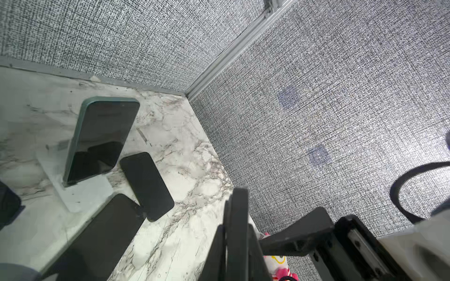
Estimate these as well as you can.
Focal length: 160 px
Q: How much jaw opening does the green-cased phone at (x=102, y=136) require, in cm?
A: Best guess: 7.7 centimeters.
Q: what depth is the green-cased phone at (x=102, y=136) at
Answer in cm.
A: The camera is 22.0 centimeters from the green-cased phone at (x=102, y=136).
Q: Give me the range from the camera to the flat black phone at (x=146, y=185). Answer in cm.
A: It's about 35.5 centimeters away.
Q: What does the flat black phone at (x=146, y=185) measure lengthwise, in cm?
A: Estimated 14.7 centimeters.
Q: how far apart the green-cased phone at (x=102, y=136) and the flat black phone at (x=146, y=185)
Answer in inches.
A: My estimate is 6.6 inches.
